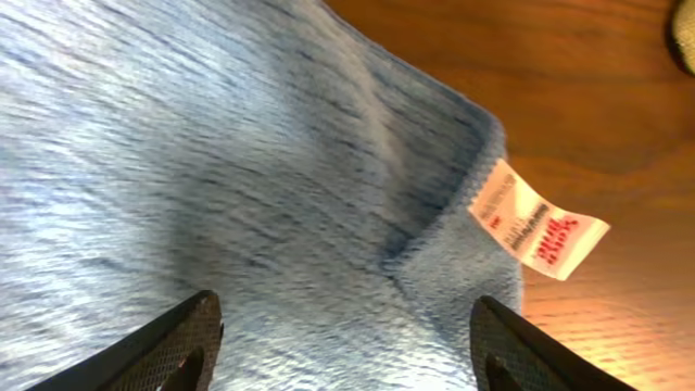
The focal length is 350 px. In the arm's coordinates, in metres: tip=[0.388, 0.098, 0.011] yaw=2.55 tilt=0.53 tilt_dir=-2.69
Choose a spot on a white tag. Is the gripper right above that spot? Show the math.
White tag: at (548, 237)
Going straight down, the gripper lands at: (326, 302)
Offset right in the picture: about 0.083 m
Offset up in the picture: about 0.020 m
Picture right, in the arm's axes = (cos(yaw), sin(yaw)) = (cos(2.55), sin(2.55)) = (-0.830, 0.558)
Picture up, in the arm's axes = (-sin(yaw), cos(yaw)) = (-0.558, -0.830)
Move = offset right * picture right + offset up * picture up = 0.083 * (-0.830, 0.558) + 0.020 * (-0.558, -0.830) = (-0.080, 0.030) m
New position = tip + move = (0.388, 0.098) + (-0.080, 0.030) = (0.308, 0.128) m
Length of the move = sqrt((-0.080)^2 + 0.030^2) = 0.085 m
Lined up (within 0.02 m)? 0.085 >= 0.02, so no
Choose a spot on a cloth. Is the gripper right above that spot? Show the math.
Cloth: at (242, 161)
Going straight down, the gripper lands at: (326, 302)
Offset right in the picture: about -0.027 m
Offset up in the picture: about 0.045 m
Picture right, in the arm's axes = (cos(yaw), sin(yaw)) = (cos(2.55), sin(2.55)) = (-0.830, 0.558)
Picture up, in the arm's axes = (-sin(yaw), cos(yaw)) = (-0.558, -0.830)
Move = offset right * picture right + offset up * picture up = -0.027 * (-0.830, 0.558) + 0.045 * (-0.558, -0.830) = (-0.003, -0.052) m
New position = tip + move = (0.388, 0.098) + (-0.003, -0.052) = (0.385, 0.046) m
Length of the move = sqrt((-0.003)^2 + (-0.052)^2) = 0.052 m
Lined up (within 0.02 m)? 0.052 >= 0.02, so no
